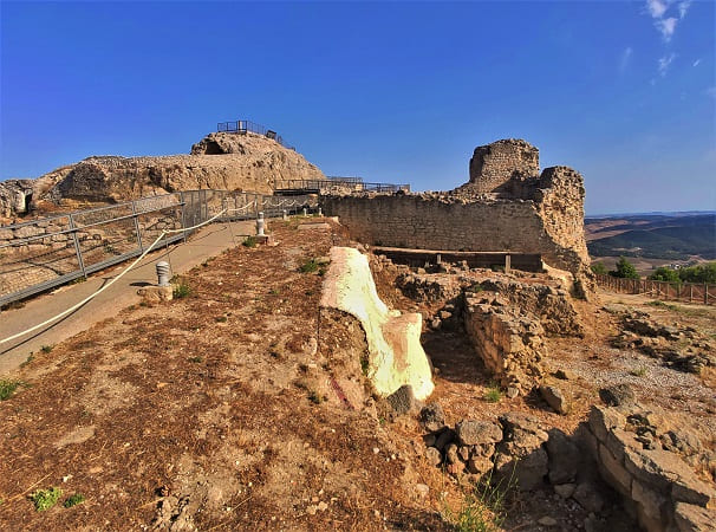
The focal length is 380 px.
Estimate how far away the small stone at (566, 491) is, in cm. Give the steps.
Endpoints: (554, 491), (575, 489)
Real size ~ 25.2 cm
Apparent size = sqrt((575 - 554)**2 + (491 - 489)**2) = 21 px
Distance = focal length * real size / apparent size = 380 * 25.2 / 21 = 456.0 cm
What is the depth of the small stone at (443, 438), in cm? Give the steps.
Endpoints: (436, 447), (453, 430)
Real size ~ 34.6 cm
Apparent size = sqrt((453 - 436)**2 + (447 - 430)**2) = 24 px
Distance = focal length * real size / apparent size = 380 * 34.6 / 24 = 547.8 cm
